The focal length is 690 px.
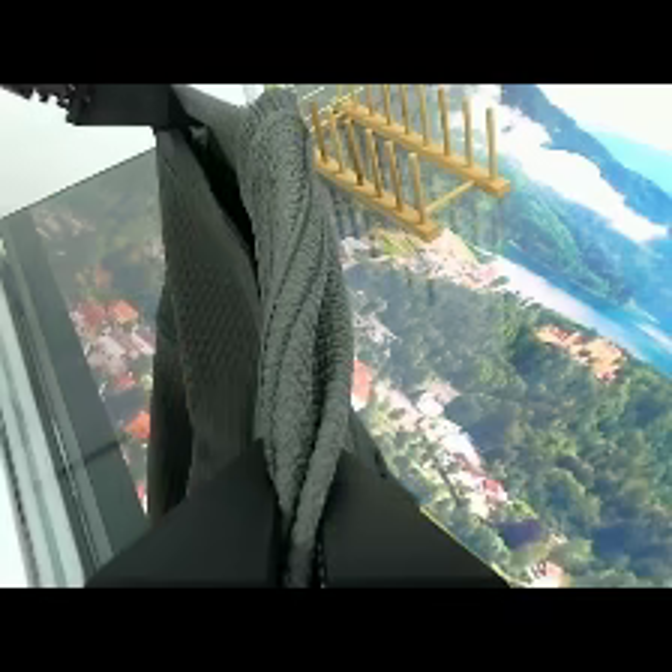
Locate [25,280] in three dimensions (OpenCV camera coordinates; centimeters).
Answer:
(-35.7, -12.3, 92.3)

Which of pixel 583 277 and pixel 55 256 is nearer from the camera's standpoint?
pixel 583 277

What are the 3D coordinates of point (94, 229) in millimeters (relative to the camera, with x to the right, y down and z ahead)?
(-279, -203, 974)

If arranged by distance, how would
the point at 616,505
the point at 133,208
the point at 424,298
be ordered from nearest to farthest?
the point at 616,505 < the point at 424,298 < the point at 133,208

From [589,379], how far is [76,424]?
49.1 centimetres

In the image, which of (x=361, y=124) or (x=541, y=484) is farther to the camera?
(x=361, y=124)

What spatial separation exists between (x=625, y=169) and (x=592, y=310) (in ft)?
0.77

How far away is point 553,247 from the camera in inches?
28.01

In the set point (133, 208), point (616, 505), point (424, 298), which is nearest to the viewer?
point (616, 505)

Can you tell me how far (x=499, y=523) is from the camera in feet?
1.70

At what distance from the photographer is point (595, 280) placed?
66.5 centimetres

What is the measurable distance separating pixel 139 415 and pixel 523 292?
40.0 cm

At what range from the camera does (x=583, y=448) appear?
1.783 feet

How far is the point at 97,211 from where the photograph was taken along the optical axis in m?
1.01

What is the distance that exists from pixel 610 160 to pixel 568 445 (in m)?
0.41

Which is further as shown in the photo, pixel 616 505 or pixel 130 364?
pixel 130 364

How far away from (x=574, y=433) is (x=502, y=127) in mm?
500

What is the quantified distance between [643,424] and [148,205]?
711mm

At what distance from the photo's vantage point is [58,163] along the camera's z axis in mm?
1101

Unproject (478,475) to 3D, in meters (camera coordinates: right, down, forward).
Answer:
(0.149, 0.083, 0.550)

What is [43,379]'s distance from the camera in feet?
2.52

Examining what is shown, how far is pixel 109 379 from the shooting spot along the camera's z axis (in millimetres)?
741

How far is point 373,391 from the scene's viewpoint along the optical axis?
63.7 cm
